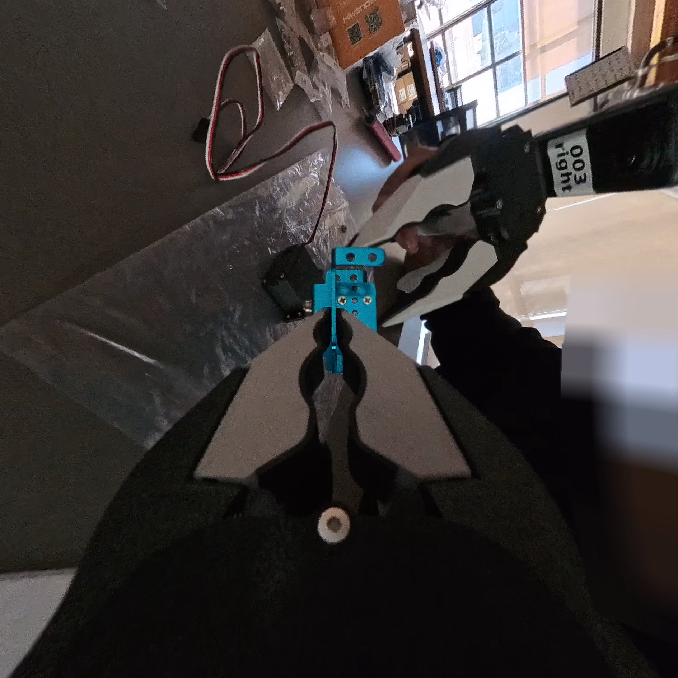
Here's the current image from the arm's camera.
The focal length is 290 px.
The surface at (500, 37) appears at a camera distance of 448 cm.
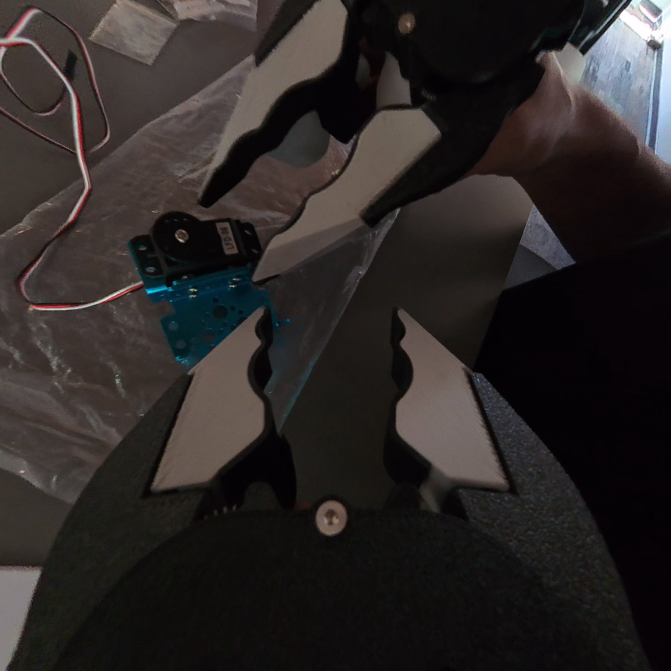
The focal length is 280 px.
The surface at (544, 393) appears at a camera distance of 17 cm.
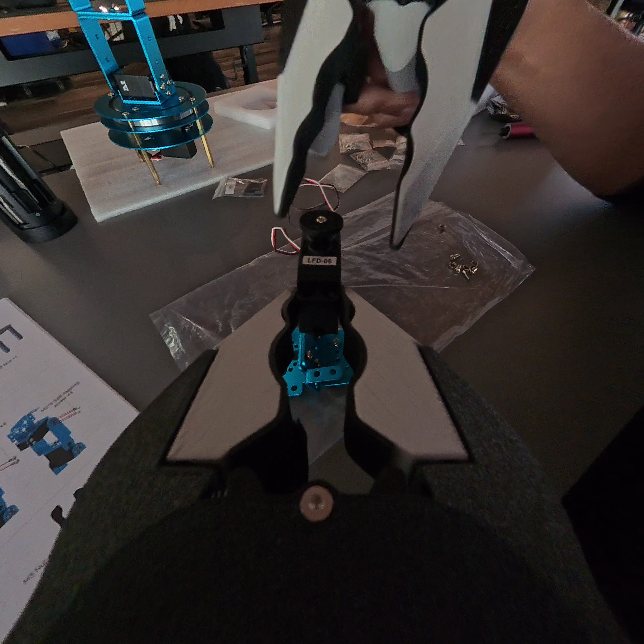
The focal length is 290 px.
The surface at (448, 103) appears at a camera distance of 12 cm.
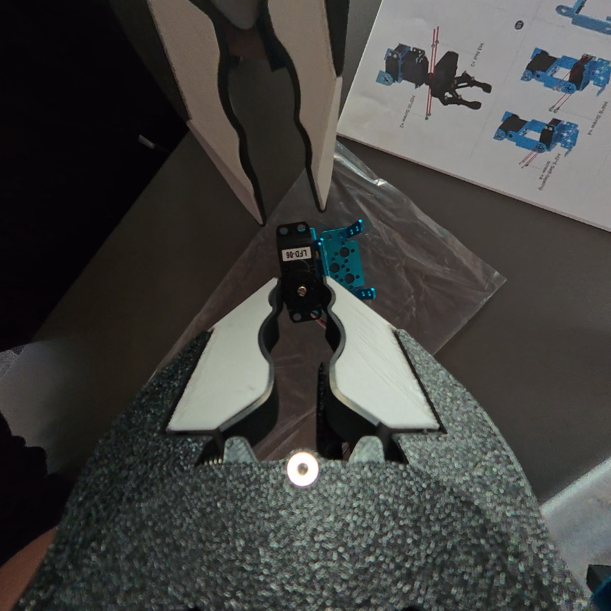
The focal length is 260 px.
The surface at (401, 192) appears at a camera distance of 20 cm.
